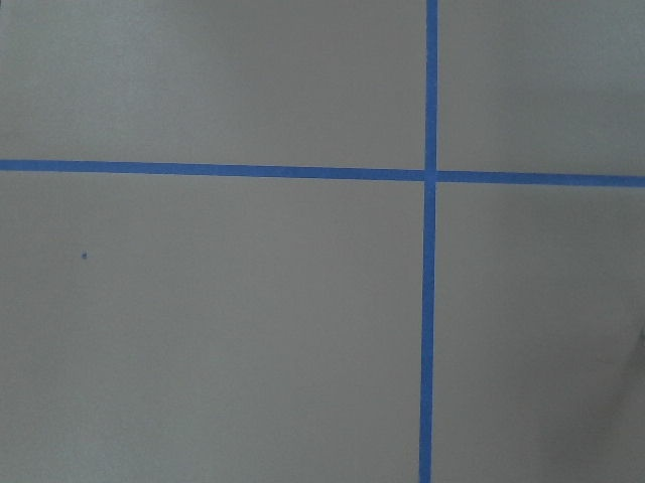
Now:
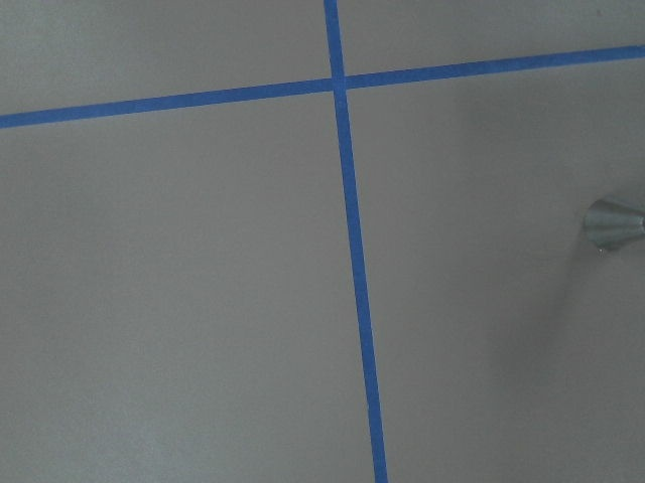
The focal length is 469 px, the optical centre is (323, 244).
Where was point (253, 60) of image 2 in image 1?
[357, 146]
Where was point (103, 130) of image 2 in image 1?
[217, 187]
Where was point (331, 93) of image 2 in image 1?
[422, 183]
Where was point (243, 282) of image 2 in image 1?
[319, 341]
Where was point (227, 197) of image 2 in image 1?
[316, 261]
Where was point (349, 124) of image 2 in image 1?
[435, 212]
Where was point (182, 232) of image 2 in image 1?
[271, 287]
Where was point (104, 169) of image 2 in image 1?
[212, 221]
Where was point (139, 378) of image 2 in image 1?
[209, 417]
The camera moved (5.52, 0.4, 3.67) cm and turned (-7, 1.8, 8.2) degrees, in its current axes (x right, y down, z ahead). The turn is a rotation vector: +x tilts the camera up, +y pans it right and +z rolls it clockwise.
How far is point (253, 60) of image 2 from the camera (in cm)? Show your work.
In image 1: (357, 146)
Lens distortion: small
With the camera's turn undone = (357, 146) rotated by (7, -1.8, -8.2) degrees = (324, 82)
Disparity in x = 324 − 253 = 71 px
Pixels from centre = 324 − 323 = 1 px
Depth = (focal length × move right − pixels from centre × move ahead) ÷ disparity = (469 × 5.52 − 1 × 3.67) ÷ 71 = (2588.88 − 3.67) ÷ 71 = 2585.21 ÷ 71 = 36.4 cm
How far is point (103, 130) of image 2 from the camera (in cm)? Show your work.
In image 1: (217, 187)
Lens distortion: small
With the camera's turn undone = (217, 187) rotated by (7, -1.8, -8.2) degrees = (188, 145)
Disparity in x = 188 − 103 = 85 px
Pixels from centre = 188 − 323 = -135 px
Depth = (focal length × move right − pixels from centre × move ahead) ÷ disparity = (469 × 5.52 − (-135) × 3.67) ÷ 85 = (2588.88 − (-495.45)) ÷ 85 = 3084.33 ÷ 85 = 36.3 cm
